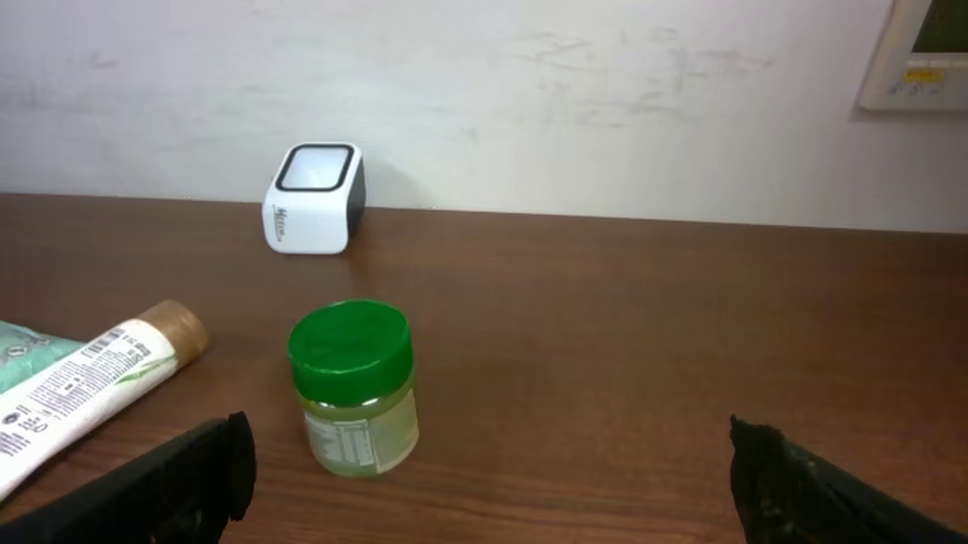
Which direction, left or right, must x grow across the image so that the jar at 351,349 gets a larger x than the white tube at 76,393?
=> Right.
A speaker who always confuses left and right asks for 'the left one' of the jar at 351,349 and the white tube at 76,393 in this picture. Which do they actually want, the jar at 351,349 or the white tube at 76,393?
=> The jar.
